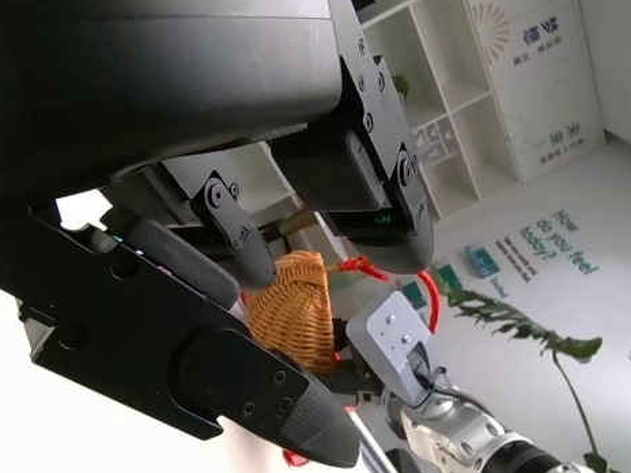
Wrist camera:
What's the range from the camera to the spot at (475, 49) (feet)? Answer: 12.3
Determine whether the spot at (580, 150) is located at a distance greater than 20 ft from the camera. Answer: nope
Distance, the spot at (448, 44) to the spot at (580, 150) (feet)? Answer: 4.5
camera to the spot at (555, 207) distance pls
Measure in feet. Answer: 12.7
depth of the spot at (525, 152)
Measure in feet. Answer: 13.6
